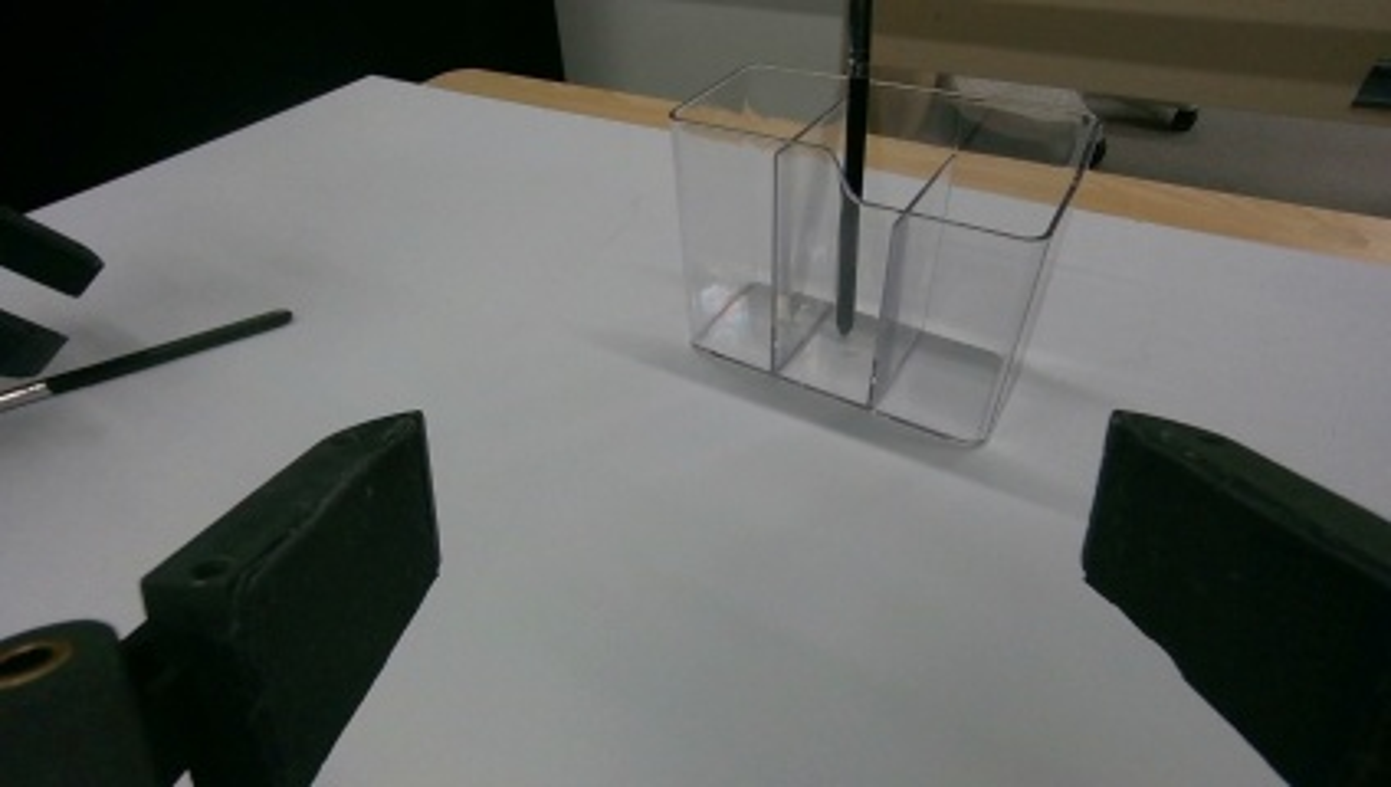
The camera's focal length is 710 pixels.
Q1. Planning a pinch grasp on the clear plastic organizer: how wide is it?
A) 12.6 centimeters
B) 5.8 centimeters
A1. A

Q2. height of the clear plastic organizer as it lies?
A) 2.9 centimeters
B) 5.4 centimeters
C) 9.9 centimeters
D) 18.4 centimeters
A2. C

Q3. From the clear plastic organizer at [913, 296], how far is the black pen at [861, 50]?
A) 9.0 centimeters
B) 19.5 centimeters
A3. A

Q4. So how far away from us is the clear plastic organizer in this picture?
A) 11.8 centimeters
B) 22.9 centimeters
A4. B

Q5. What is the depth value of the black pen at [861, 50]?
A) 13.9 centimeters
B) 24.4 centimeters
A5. B

